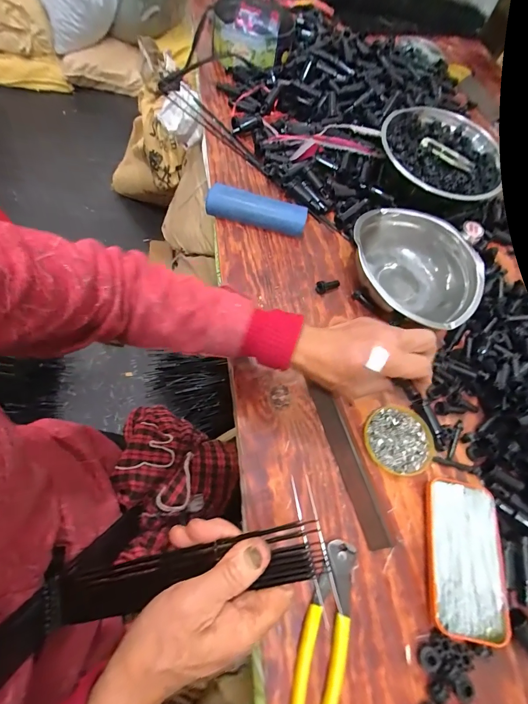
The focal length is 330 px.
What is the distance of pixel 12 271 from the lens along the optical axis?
0.703 ft

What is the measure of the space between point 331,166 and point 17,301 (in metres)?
0.578

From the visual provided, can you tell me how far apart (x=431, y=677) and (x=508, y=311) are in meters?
0.471

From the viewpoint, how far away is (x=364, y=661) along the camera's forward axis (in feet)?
1.015

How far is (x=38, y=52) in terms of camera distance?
1.655 meters

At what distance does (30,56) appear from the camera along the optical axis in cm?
168.6

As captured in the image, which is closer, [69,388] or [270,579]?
[270,579]

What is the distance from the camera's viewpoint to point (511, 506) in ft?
1.254

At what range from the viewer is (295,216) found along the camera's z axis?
0.539 meters

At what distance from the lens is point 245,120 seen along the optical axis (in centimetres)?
65.2

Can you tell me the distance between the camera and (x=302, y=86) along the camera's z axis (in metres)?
0.685

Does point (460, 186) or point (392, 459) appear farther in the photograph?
point (460, 186)

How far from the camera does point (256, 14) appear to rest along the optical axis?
2.511 ft

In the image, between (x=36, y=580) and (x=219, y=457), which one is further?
(x=219, y=457)

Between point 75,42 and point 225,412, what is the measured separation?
86.00 inches

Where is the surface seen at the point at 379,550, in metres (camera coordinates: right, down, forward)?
(0.125, 0.215, 0.354)

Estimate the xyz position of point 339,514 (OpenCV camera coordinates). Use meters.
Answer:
(0.083, 0.181, 0.363)

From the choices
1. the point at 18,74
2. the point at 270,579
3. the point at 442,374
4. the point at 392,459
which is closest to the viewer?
the point at 270,579

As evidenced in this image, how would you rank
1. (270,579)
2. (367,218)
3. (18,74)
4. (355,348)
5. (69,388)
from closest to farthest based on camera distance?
(270,579) < (355,348) < (367,218) < (69,388) < (18,74)

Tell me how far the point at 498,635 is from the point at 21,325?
0.504 meters

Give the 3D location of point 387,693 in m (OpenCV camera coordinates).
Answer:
(0.113, 0.313, 0.300)

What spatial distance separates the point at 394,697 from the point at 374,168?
0.731 metres

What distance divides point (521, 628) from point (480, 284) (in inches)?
15.63
